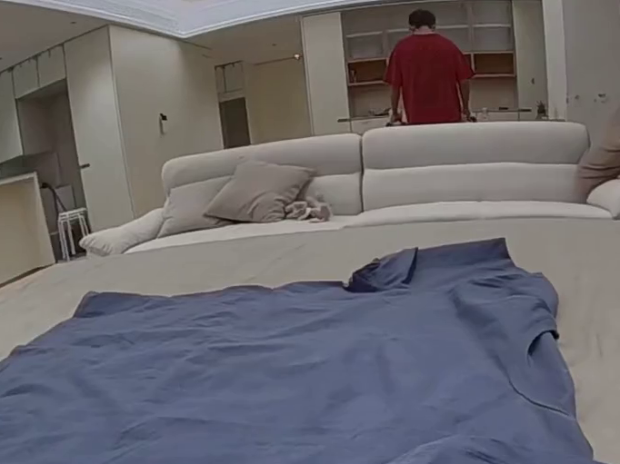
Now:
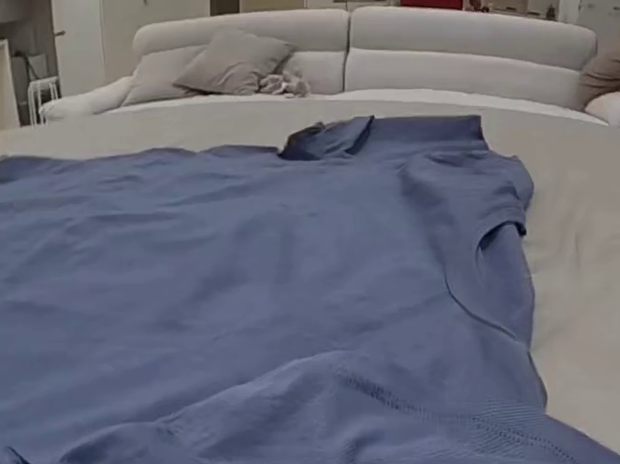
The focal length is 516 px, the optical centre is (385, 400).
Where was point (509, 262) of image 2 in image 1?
[551, 362]
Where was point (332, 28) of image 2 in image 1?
[345, 151]
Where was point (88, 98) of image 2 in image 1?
[126, 229]
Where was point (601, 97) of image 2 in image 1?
[600, 187]
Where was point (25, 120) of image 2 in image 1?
[59, 250]
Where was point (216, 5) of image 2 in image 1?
[228, 132]
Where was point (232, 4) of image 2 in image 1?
[242, 129]
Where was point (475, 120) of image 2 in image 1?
[501, 241]
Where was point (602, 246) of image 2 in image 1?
[618, 338]
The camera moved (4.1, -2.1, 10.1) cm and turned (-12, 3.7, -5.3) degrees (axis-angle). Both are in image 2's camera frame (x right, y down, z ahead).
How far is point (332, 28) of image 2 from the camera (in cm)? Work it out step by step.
Same point in image 1: (345, 151)
Lens distortion: too large to triangulate
Estimated depth ~ 200.0 cm
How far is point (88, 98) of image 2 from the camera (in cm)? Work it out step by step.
Same point in image 1: (126, 229)
Lens distortion: too large to triangulate
Estimated depth ~ 186.7 cm
